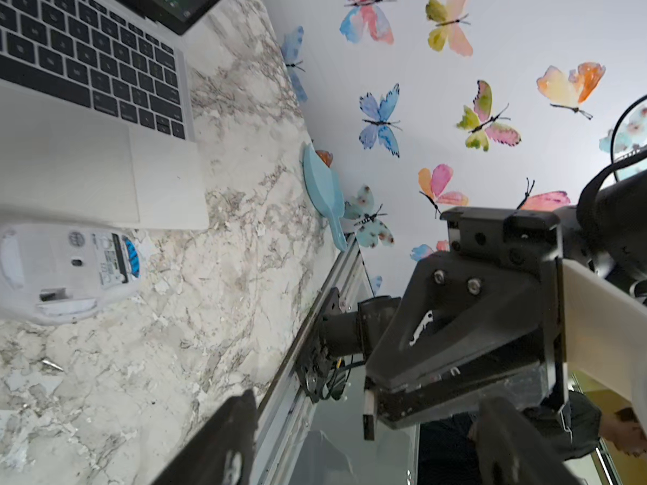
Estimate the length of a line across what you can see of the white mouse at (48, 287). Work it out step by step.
Physical span: about 6.0 cm
Edges: (46, 324), (52, 223)
Span in the image = sqrt((52 - 46)^2 + (324 - 223)^2) = 101 px
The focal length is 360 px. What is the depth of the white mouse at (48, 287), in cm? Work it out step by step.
Distance from the camera = focal length * physical span / span in the image = 360 * 6.0 / 101 = 21.4 cm
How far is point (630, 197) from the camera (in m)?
0.195
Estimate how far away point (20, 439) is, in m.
0.220
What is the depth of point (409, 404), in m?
0.143
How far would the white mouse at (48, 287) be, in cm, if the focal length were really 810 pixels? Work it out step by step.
Distance from the camera = focal length * physical span / span in the image = 810 * 6.0 / 101 = 48.1 cm
